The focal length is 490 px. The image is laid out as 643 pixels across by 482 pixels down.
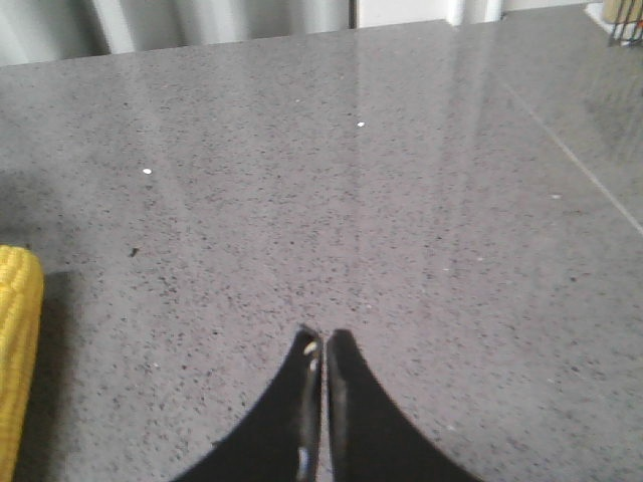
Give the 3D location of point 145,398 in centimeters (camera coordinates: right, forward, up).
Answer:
(-9.6, 26.5, -9.0)

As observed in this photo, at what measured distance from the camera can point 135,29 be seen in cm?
59.7

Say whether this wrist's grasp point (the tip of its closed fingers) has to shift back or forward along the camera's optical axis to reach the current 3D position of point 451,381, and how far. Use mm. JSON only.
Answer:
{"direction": "forward", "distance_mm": 150}

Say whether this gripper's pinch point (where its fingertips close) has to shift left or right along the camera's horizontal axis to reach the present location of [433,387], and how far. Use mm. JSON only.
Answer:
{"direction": "right", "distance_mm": 57}

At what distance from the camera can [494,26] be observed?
2.050ft

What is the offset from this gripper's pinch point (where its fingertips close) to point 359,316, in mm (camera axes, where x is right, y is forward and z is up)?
(20, 182, -21)

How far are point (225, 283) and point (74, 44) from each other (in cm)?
43.4

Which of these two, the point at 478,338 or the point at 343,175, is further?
the point at 343,175

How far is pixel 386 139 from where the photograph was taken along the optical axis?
443mm

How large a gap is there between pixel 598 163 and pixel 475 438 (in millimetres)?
270

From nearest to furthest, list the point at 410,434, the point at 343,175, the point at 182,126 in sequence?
the point at 410,434 → the point at 343,175 → the point at 182,126

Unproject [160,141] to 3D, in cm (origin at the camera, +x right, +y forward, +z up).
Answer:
(-15.0, 44.9, 8.1)

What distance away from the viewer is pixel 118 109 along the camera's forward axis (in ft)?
1.613

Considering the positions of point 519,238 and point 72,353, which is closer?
point 72,353

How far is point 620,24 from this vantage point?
0.606m

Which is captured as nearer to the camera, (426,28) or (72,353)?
(72,353)

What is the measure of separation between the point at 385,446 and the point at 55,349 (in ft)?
0.913

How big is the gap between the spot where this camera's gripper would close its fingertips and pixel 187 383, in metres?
0.179

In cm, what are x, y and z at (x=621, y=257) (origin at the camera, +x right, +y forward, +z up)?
(19.6, 32.9, -1.8)

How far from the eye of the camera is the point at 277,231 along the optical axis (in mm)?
358

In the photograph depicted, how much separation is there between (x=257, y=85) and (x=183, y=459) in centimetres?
38.7

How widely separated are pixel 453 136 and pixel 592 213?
0.441 ft

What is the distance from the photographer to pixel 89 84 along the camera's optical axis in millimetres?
531

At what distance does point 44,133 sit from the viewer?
1.516 feet

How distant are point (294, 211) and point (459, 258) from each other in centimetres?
12.5

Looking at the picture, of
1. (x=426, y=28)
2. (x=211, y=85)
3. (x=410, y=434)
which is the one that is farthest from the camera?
(x=426, y=28)

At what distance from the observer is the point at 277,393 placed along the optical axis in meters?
0.086
